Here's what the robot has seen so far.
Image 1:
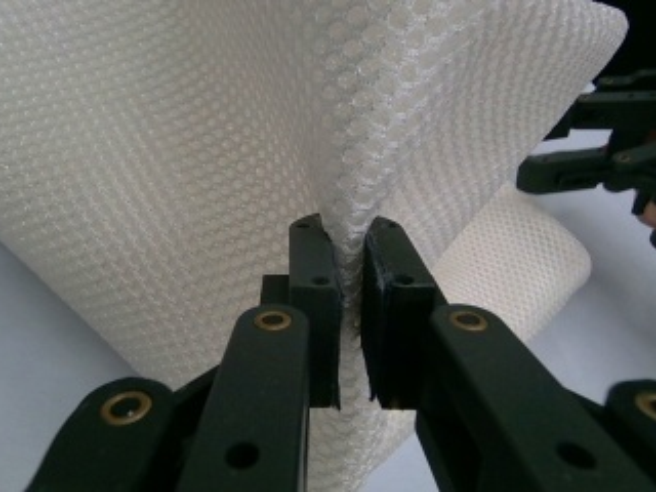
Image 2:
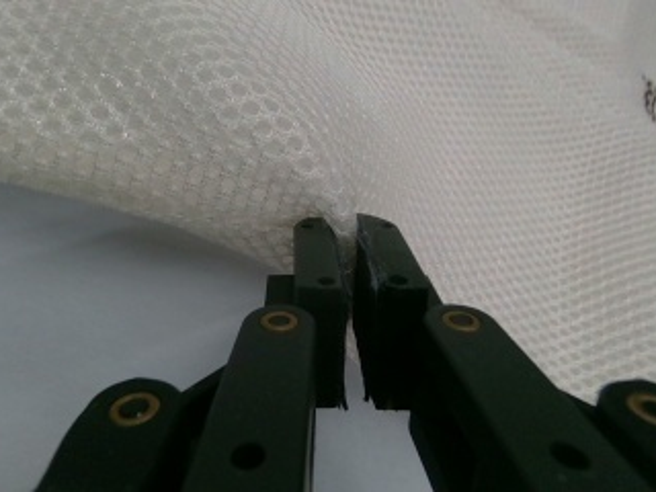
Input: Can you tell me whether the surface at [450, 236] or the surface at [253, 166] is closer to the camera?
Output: The surface at [253, 166].
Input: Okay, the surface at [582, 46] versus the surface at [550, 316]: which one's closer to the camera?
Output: The surface at [550, 316].
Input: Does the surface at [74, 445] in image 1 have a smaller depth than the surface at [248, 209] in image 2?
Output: Yes.
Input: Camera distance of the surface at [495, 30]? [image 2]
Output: 0.216 meters.
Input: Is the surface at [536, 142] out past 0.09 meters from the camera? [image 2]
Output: Yes.
